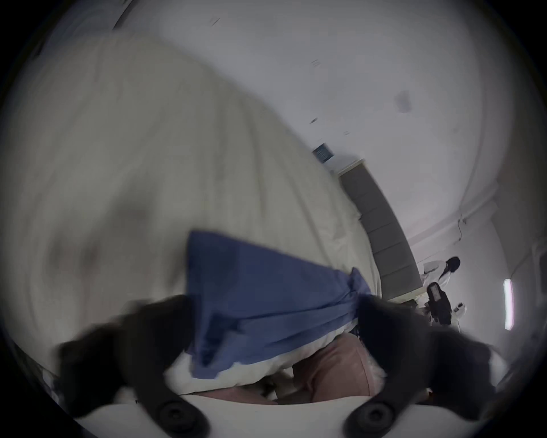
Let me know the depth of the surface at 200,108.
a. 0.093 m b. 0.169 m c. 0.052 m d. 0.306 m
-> d
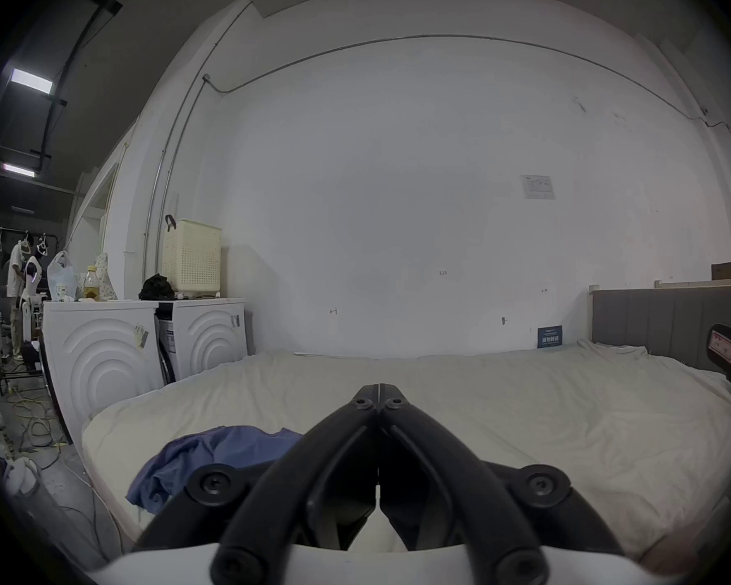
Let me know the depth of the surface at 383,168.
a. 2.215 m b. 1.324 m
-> b
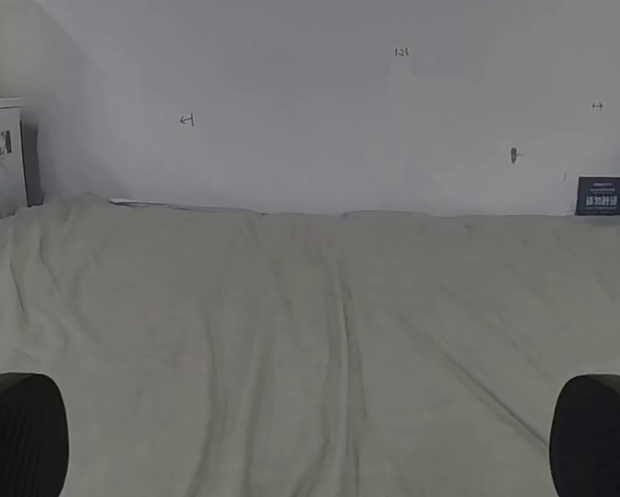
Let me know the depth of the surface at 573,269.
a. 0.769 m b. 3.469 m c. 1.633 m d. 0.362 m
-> a
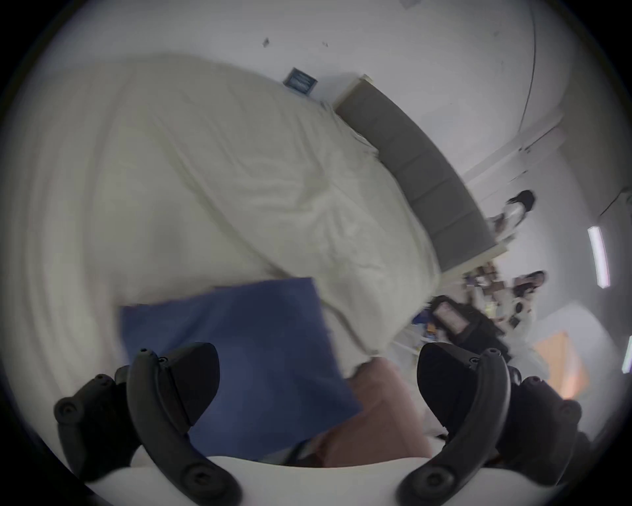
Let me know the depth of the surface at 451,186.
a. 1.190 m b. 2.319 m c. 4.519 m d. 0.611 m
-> d
